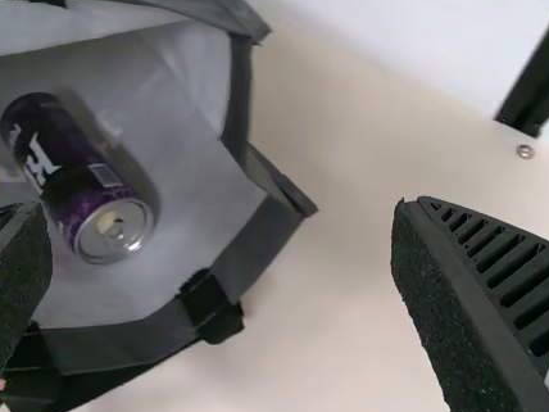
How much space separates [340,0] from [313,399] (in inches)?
13.02

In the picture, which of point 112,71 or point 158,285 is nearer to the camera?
point 158,285

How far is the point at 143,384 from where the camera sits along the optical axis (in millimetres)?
348

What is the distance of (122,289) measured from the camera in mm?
323

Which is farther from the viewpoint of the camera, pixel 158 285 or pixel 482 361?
pixel 158 285

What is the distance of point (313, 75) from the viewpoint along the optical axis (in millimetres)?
474

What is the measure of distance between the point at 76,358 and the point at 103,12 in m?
0.173

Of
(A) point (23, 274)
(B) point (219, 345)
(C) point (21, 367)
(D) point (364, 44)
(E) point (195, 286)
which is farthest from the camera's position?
(D) point (364, 44)

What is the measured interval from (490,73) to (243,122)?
0.268m

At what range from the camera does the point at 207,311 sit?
30.3 centimetres

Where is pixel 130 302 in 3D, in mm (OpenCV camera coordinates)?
(-91, 60, 316)

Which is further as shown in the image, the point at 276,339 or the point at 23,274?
the point at 276,339

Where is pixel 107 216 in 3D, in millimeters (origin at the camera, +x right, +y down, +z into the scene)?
(-106, 6, 315)

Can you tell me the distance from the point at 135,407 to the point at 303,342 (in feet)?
0.402

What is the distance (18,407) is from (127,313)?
0.075m

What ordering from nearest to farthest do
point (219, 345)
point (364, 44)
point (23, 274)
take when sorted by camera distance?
point (23, 274) → point (219, 345) → point (364, 44)

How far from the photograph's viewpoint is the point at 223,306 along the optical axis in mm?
302

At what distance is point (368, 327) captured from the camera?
1.209 feet

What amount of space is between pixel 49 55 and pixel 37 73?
0.019 metres

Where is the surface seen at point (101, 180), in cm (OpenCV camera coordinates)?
(-11.1, -1.7, 32.0)

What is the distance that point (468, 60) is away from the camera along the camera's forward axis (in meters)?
0.420

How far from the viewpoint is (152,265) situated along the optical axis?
335mm

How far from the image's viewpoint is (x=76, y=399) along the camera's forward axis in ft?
1.100
